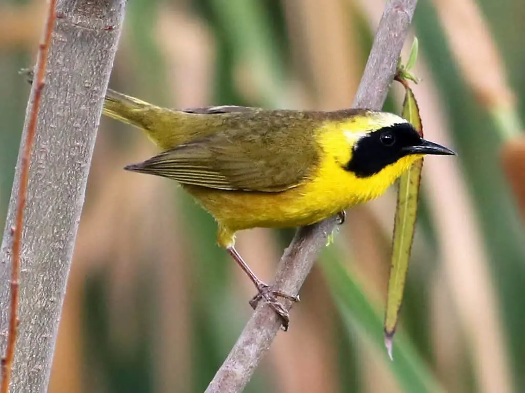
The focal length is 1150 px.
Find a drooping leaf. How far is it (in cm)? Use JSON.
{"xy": [403, 226], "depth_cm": 29.6}
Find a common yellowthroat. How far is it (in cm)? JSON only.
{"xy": [274, 163], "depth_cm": 34.0}
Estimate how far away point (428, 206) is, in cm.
33.5
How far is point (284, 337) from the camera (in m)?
0.360
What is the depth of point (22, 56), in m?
0.362
